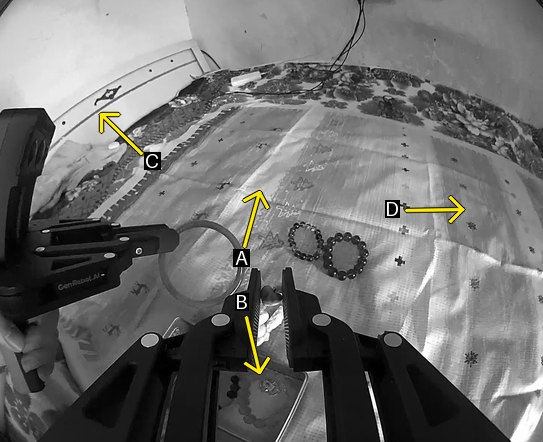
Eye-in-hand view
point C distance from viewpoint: 685 millimetres
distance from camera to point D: 320 millimetres
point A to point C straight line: 838 millimetres
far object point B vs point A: point A
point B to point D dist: 431 millimetres
